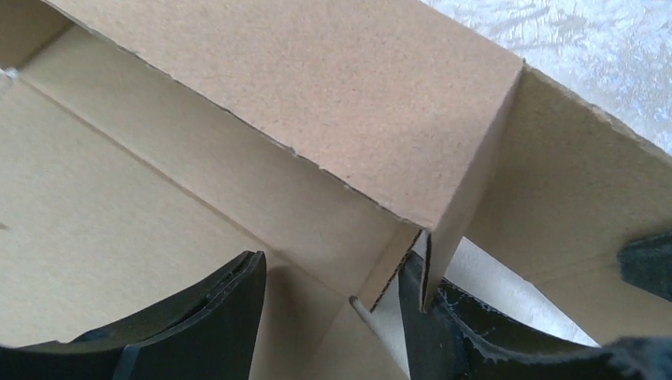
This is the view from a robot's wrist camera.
What is the true 3D distance from the spot at pixel x=274, y=342 to the raised wall @ x=322, y=68? Tell me briefly. Best guess: 11.6 cm.
Depth-wise, which is further back, the spot at pixel x=457, y=257 or the spot at pixel x=652, y=203? Tell me briefly. Probably the spot at pixel x=457, y=257.
what's the real distance the spot at pixel x=93, y=307 to the spot at pixel x=312, y=274
Tell me briefly. Roughly 8.5 cm.
Looking from the camera, how much further away is the spot at pixel x=341, y=330 than the raised wall @ x=322, y=68? Tell me briefly. Something like 7.9 cm.
